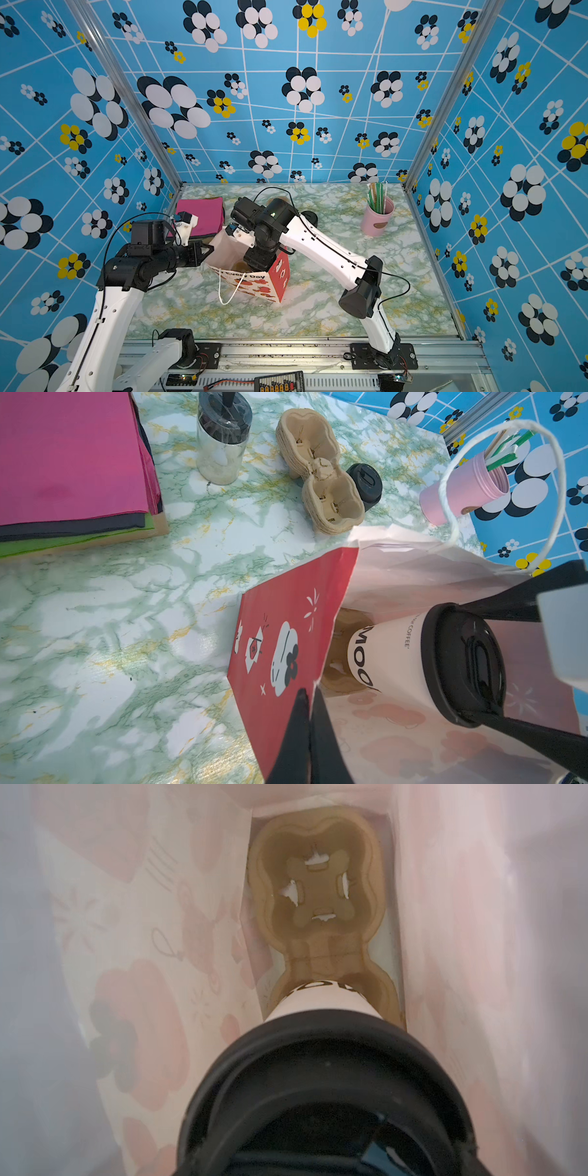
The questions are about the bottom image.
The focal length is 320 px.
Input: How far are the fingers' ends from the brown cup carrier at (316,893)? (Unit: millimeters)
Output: 235 mm
